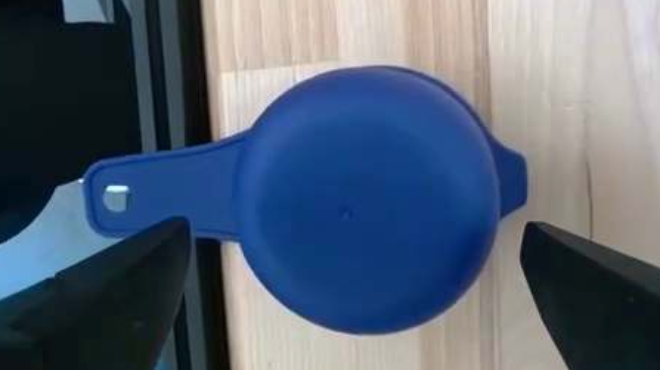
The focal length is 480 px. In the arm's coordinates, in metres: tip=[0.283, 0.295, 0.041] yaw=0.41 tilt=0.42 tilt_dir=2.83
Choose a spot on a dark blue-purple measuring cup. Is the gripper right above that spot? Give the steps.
Dark blue-purple measuring cup: at (366, 201)
Going straight down, the gripper lands at: (365, 238)
Error right in the picture ≈ 0.001 m
Error up in the picture ≈ 0.009 m
Picture right, in the arm's axes = (cos(yaw), sin(yaw)) = (cos(0.41), sin(0.41)) = (0.917, 0.399)
Picture up, in the arm's axes = (-sin(yaw), cos(yaw)) = (-0.399, 0.917)
Move = error right · picture right + error up · picture up = 0.001 · (0.917, 0.399) + 0.009 · (-0.399, 0.917) = (-0.003, 0.009) m
Target = tip + move = (0.283, 0.295) + (-0.003, 0.009) = (0.280, 0.304) m
Length of the move = √((-0.003)² + 0.009²) = 0.009 m
Lined up (within 0.02 m)? 0.009 < 0.02, so yes
